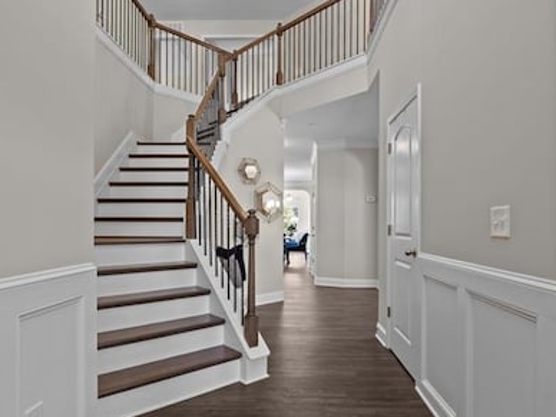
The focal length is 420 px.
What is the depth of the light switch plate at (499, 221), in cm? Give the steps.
Edge pixels: (500, 205), (500, 238)
True size: about 13.2 cm
Size in pixels = 238 - 205 = 33 px
Distance = focal length * true size / size in pixels = 420 * 13.2 / 33 = 168.0 cm
